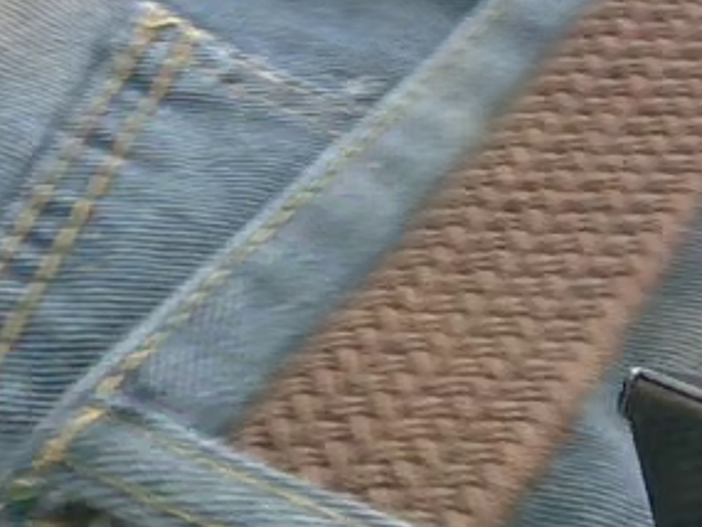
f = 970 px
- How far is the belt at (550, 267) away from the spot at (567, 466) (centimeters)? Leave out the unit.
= 2.7
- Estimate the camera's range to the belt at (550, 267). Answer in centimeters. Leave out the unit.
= 13.5
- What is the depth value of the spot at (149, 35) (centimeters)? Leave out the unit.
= 15.0
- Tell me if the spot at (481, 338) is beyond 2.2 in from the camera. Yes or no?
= Yes
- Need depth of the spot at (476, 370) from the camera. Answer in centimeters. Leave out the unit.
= 12.0
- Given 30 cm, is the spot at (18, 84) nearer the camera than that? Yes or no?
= Yes
